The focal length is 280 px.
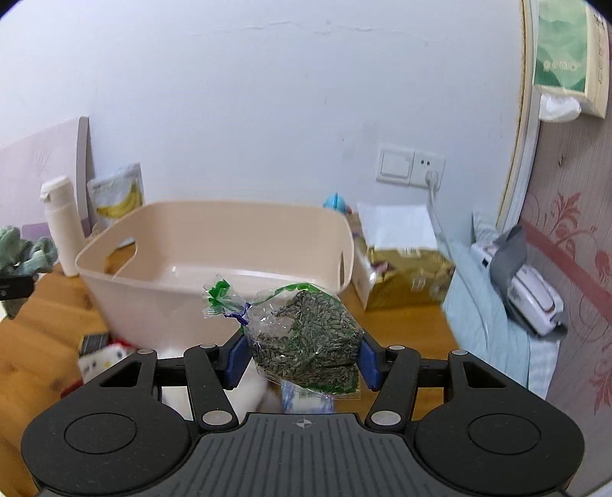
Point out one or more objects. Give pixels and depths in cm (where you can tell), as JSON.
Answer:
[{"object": "gold package", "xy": [404, 279], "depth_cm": 35.8}, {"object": "table", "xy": [38, 345]}, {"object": "white plush toy", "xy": [98, 358], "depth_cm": 21.6}]

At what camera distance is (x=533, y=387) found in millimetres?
375

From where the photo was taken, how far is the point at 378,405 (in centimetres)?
6.3

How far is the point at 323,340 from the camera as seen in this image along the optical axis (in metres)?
0.122

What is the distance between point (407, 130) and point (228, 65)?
1.441 ft

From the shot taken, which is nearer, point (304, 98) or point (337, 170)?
point (304, 98)

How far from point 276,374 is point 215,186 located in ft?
2.090

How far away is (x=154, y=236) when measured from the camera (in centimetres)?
39.4

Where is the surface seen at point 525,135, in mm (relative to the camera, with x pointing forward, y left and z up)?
(520, -583, 352)

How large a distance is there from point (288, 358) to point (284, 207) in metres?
0.286

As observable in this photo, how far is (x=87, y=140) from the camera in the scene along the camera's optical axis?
0.575 m

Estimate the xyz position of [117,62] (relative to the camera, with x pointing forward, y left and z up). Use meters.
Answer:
(0.467, 0.479, 0.532)

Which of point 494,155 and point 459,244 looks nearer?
point 459,244

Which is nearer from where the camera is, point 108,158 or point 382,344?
point 382,344

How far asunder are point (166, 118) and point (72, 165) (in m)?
0.302

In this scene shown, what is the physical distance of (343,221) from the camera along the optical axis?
0.341 metres

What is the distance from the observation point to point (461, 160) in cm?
60.8

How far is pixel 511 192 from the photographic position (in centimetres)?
61.6
